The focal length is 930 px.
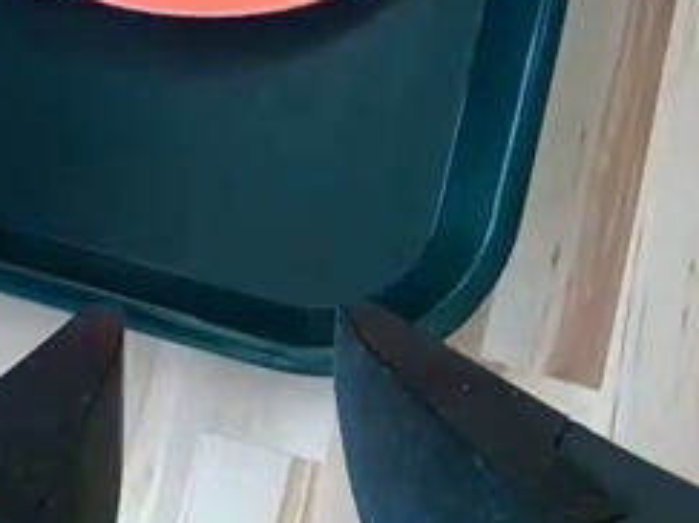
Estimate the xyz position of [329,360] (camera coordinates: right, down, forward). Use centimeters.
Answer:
(-0.8, 3.2, 30.8)

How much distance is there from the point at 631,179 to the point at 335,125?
110mm

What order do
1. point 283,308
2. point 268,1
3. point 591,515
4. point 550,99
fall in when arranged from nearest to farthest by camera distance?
point 591,515 → point 268,1 → point 283,308 → point 550,99

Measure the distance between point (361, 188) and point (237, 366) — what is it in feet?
0.248

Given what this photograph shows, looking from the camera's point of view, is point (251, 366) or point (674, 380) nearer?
point (251, 366)

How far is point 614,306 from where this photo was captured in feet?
1.168

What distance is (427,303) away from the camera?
1.056 feet

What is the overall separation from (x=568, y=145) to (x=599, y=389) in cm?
8.7

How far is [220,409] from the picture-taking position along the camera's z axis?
320mm

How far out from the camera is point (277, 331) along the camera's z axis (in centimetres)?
31.4

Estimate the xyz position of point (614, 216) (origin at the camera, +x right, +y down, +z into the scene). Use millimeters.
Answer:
(92, -17, 358)

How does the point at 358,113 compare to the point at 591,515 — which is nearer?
the point at 591,515

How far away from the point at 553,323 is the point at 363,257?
72 mm

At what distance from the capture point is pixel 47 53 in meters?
0.310

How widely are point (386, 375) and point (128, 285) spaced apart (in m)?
0.228

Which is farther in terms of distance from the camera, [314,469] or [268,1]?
[314,469]

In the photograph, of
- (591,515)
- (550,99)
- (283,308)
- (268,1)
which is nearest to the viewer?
(591,515)

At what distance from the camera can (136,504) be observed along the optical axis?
31.2 cm

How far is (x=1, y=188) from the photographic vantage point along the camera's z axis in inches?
11.96

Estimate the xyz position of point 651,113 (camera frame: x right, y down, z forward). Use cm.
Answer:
(10.7, -5.5, 36.4)

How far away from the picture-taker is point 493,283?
32.3cm

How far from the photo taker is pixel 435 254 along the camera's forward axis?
334mm

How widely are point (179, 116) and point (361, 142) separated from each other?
6.5cm
